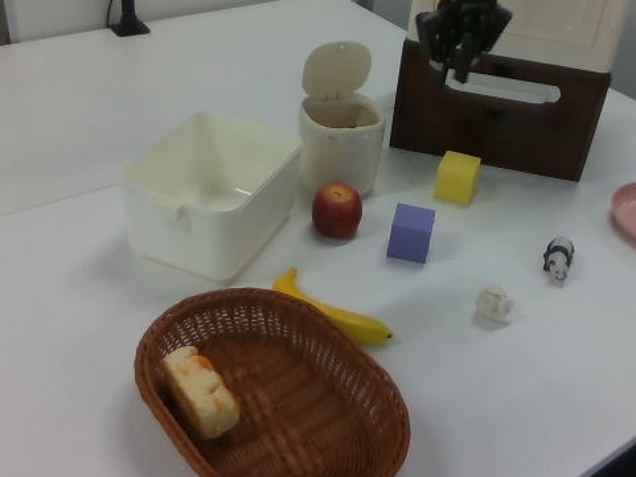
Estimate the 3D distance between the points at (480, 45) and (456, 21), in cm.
6.1
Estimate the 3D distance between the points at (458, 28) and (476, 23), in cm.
3.0
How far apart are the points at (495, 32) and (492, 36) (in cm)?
0.6
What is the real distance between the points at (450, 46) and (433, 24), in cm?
4.9
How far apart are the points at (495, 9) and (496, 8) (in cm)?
0.2
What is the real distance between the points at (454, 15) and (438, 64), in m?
0.071
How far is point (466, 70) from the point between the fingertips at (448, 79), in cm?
2.6
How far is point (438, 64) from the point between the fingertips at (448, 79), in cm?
4.2
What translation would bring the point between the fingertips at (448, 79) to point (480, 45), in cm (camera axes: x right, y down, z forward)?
3.7, -4.0, -2.9
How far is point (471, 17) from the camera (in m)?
0.993
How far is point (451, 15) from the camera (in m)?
0.975
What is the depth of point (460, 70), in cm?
105.8
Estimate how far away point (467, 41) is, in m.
1.042
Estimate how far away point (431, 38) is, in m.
0.982
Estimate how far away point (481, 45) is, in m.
1.039
